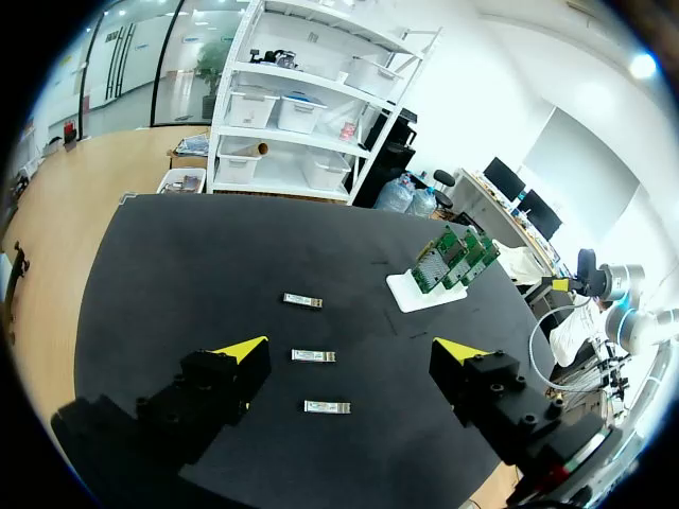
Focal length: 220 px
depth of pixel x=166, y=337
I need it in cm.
Roughly 18.6 cm from the viewpoint.
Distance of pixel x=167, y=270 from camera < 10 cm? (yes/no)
no
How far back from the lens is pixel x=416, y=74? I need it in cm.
It's 107.8 cm away.
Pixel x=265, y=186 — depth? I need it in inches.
It's about 54.7 in away.
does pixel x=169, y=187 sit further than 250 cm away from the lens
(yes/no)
no
